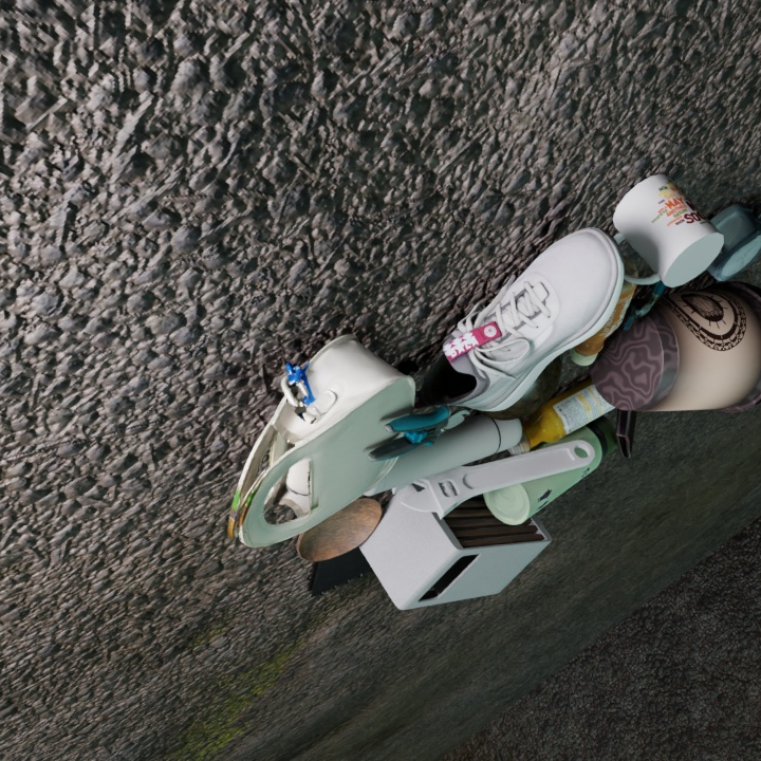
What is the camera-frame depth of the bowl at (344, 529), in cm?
116.4
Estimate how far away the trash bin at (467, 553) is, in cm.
127.8
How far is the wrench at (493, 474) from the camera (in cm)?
120.6
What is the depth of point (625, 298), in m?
1.063
